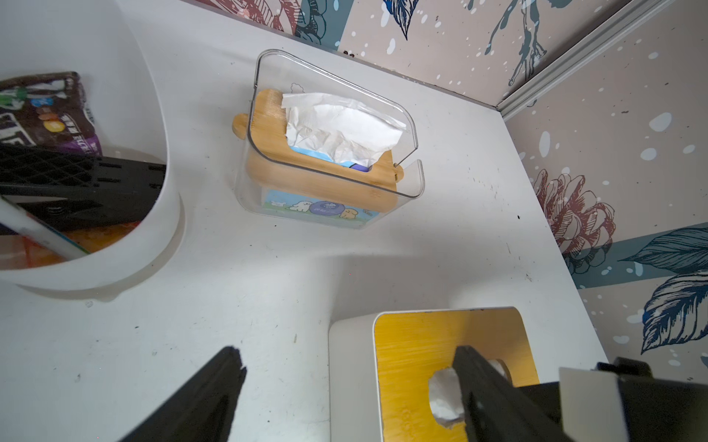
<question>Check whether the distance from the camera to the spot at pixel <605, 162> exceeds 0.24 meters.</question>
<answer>Yes</answer>
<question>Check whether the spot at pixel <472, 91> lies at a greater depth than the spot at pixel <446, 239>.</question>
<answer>Yes</answer>
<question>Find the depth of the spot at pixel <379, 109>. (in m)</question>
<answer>0.292 meters</answer>
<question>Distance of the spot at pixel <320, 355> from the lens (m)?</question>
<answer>0.261 meters</answer>
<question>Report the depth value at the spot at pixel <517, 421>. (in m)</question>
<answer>0.061 meters</answer>
